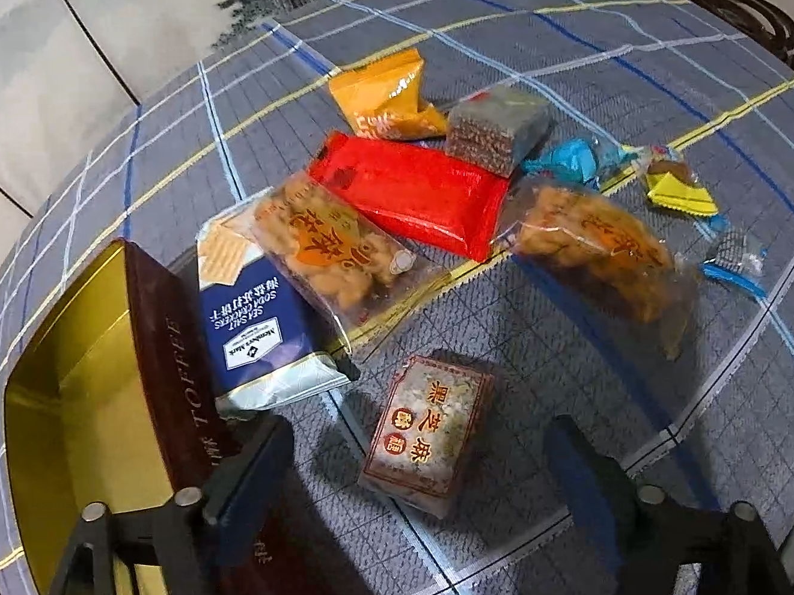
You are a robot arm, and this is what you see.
Q1. Going from the bottom of the image toward the top, which do you get to later: the small pinkish pack located at <420, 450> or the red pack located at <423, 195>?
A1. the red pack

Q2. Plotting raw top-origin pixel (x, y) centers on a standard y-up chart, which point sits nearer the chart's bottom, the red pack located at <423, 195> or the small pinkish pack located at <420, 450>?
A2. the red pack

Q3. If the small pinkish pack located at <420, 450> and the red pack located at <423, 195> swapped places, would the small pinkish pack located at <420, 450> look bigger to the camera afterward?
A3. no

Q4. Assuming the small pinkish pack located at <420, 450> and the red pack located at <423, 195> were identical in real size, which would cover fewer pixels, the red pack located at <423, 195> or the small pinkish pack located at <420, 450>?
A4. the red pack

